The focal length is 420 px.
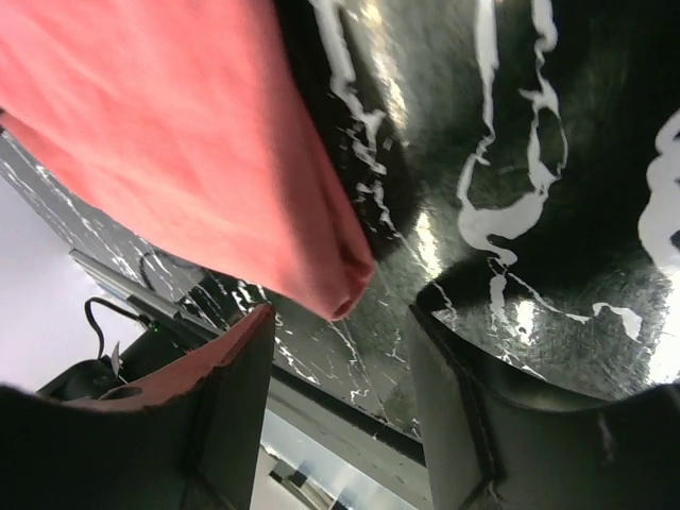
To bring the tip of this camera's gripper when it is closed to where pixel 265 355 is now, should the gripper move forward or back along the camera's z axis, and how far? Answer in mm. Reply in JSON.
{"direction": "back", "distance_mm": 19}

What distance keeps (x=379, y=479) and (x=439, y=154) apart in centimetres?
37.8

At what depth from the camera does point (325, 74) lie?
0.334 ft

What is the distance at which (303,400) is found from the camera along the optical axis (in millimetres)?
361

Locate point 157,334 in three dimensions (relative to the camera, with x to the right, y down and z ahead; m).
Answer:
(-0.223, 0.089, 0.496)

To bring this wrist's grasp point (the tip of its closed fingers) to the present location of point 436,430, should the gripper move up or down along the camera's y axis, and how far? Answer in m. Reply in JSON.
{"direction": "down", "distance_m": 0.023}

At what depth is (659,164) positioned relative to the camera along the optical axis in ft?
0.23

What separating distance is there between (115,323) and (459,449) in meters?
0.83

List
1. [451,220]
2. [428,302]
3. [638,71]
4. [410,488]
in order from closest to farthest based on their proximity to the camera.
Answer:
[638,71] → [451,220] → [428,302] → [410,488]

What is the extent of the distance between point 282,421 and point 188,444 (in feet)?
1.57

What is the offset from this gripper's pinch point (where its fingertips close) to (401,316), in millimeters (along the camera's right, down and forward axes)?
(24, 2, 12)

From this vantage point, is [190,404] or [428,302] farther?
[428,302]

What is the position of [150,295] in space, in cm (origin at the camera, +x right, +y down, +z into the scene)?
(-22.4, 4.2, 47.8)

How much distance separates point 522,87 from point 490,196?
27 mm

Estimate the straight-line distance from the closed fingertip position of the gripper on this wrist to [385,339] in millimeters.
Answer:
43

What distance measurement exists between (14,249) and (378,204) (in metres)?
0.71

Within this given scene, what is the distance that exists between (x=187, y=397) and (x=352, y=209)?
7.6 cm

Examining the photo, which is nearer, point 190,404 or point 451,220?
point 190,404

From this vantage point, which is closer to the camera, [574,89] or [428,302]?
[574,89]

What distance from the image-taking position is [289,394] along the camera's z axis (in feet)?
1.24

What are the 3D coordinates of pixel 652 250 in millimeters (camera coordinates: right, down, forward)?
(62, -2, 82)

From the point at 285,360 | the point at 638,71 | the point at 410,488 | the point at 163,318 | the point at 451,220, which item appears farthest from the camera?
the point at 163,318

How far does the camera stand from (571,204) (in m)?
0.09

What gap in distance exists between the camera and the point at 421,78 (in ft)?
0.29

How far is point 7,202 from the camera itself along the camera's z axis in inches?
23.34

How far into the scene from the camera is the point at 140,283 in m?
0.46

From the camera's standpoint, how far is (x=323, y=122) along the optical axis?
11.4 centimetres
